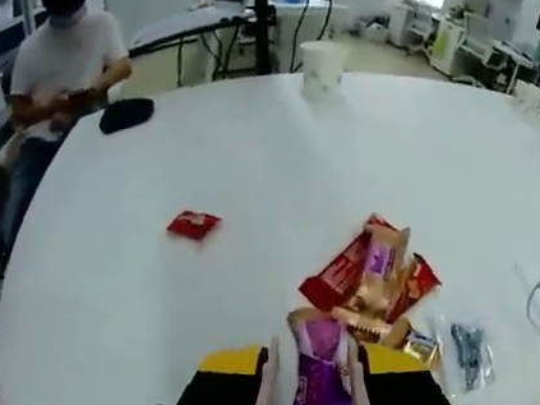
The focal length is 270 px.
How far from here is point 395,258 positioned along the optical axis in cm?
16.8

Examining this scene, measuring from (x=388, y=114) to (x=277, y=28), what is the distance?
6.511 feet

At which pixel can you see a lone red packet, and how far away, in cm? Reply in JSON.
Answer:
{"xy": [192, 225], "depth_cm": 22.2}

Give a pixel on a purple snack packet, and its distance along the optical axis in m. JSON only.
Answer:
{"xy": [319, 371], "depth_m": 0.133}

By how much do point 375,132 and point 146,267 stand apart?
31.0 centimetres

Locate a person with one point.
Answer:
[60, 58]

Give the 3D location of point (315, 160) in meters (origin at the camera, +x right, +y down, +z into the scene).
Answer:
(0.049, -0.046, 0.291)

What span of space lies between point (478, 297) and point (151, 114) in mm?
475

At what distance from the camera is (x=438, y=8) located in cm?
319.5

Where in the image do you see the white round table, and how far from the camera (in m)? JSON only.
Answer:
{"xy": [157, 313], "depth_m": 0.182}

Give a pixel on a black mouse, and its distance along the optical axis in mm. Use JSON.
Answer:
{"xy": [127, 114], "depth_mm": 373}

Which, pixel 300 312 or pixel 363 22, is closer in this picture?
pixel 300 312

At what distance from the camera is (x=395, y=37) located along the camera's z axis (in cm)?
340.6

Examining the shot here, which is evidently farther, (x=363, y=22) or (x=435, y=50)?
(x=363, y=22)

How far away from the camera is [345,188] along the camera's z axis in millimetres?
260

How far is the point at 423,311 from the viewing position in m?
0.168

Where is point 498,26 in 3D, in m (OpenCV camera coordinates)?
(4.012, -3.501, 2.849)

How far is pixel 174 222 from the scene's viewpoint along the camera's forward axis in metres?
0.228

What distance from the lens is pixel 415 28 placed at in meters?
3.051

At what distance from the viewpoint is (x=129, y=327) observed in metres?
0.173

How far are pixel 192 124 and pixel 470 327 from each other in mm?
390

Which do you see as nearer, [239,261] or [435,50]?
[239,261]

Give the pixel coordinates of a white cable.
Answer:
(532, 308)
